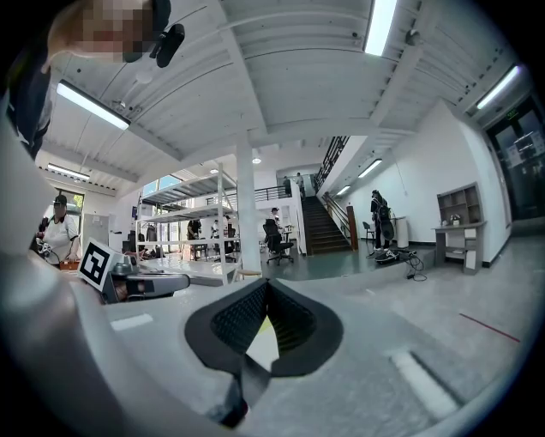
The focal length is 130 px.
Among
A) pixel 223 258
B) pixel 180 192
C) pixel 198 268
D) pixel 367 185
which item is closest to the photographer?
pixel 223 258

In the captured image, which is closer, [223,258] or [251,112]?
[223,258]

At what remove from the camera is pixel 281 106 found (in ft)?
5.12

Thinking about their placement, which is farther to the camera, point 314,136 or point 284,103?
point 314,136

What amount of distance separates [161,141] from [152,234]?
4804 millimetres

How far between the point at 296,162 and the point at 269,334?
24.363 feet

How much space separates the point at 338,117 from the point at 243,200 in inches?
85.27

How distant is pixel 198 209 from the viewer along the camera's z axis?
1.55 meters

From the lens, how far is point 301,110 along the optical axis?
1650 millimetres

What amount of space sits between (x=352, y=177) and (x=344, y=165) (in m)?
1.28

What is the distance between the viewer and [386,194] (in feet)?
9.57

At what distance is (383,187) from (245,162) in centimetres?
376.6

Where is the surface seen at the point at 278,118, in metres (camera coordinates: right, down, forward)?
(0.097, -1.635, 1.814)

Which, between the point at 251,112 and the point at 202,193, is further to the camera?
the point at 202,193

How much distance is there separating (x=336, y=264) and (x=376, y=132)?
8.469 feet

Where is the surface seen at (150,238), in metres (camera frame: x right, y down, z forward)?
(-5.364, 0.902, 4.404)

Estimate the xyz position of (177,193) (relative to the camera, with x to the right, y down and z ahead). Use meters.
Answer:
(-1.627, -0.422, 1.910)

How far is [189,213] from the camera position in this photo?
1629 millimetres

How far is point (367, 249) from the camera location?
113.58 inches

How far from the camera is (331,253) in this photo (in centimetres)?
321.0

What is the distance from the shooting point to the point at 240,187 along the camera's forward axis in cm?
197.7

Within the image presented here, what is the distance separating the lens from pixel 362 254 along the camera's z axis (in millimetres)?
2558

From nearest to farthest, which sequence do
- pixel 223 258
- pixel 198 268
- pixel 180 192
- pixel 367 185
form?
pixel 223 258
pixel 198 268
pixel 180 192
pixel 367 185
